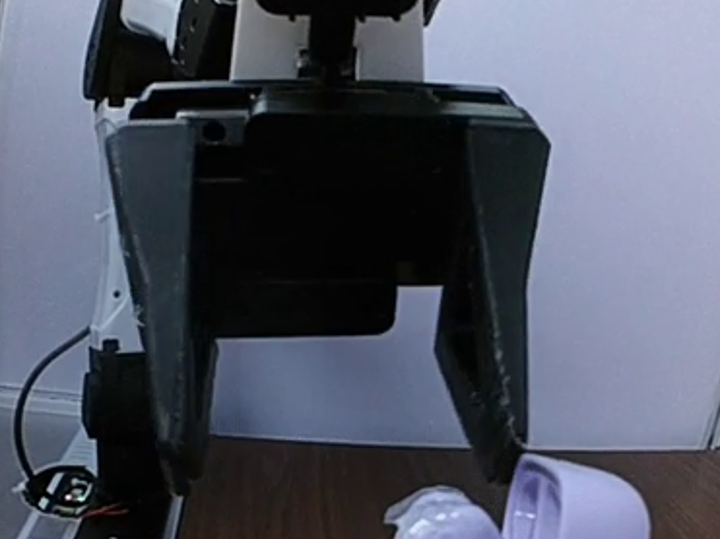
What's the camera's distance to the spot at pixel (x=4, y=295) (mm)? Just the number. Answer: 695
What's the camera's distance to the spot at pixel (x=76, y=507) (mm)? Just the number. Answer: 507
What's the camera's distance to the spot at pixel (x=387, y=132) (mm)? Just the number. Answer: 155
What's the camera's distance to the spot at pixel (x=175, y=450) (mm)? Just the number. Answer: 104
